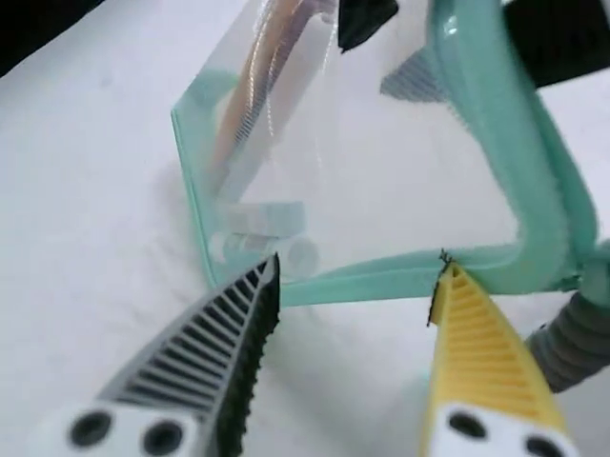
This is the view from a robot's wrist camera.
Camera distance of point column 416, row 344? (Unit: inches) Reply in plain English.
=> From the viewpoint of this photo, point column 416, row 344 is 8.9 in away.
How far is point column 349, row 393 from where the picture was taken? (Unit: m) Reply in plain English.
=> Along the camera's viewing axis, point column 349, row 393 is 0.223 m out.
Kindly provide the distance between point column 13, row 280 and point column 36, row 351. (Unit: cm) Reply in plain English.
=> The 3D distance between point column 13, row 280 and point column 36, row 351 comes to 6.9 cm.
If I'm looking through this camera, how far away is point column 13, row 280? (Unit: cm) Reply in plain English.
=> From the lens, point column 13, row 280 is about 32.2 cm away.
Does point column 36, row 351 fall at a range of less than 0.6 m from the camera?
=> yes
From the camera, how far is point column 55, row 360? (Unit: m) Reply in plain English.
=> The camera sees point column 55, row 360 at a depth of 0.277 m.
